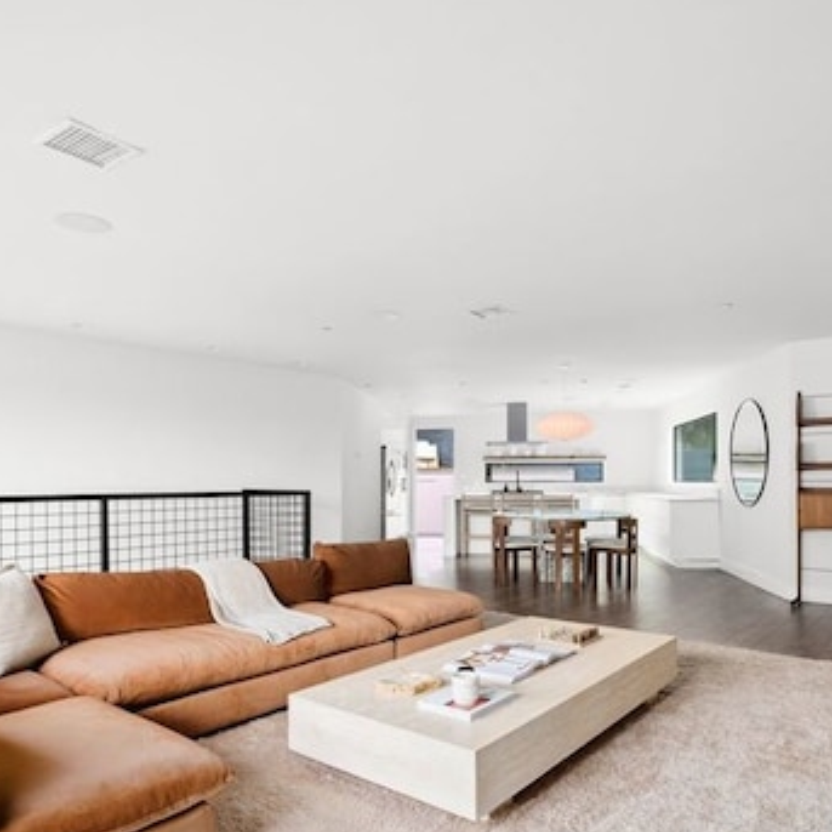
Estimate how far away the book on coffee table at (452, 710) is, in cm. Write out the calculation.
Edges: (417, 700), (510, 701)
True span ≈ 34.3 cm
Span in the image = sqrt((510 - 417)^2 + (701 - 700)^2) = 93 px
Focal length ≈ 660 px
Distance from the camera = focal length * true span / span in the image = 660 * 34.3 / 93 = 243.4 cm
